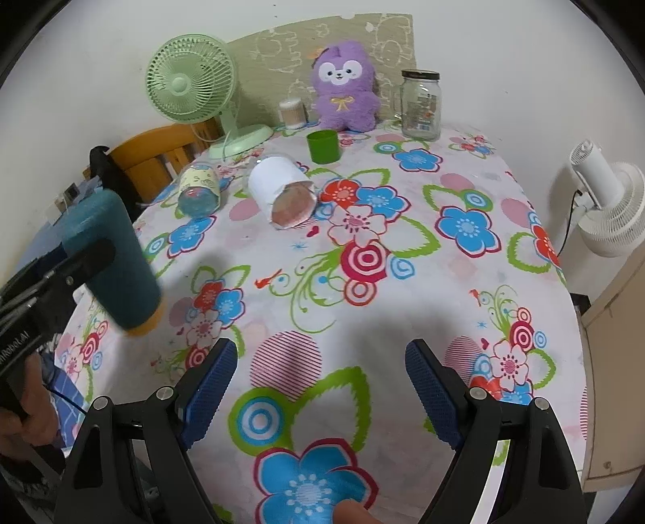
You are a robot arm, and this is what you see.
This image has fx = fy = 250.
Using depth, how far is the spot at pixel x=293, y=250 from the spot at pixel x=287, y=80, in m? 0.51 metres
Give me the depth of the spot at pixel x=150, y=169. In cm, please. 73 centimetres
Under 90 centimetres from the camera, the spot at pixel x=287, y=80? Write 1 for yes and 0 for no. 1
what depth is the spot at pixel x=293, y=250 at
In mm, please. 262 millimetres
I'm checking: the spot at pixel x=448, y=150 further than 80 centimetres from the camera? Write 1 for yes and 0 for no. 0
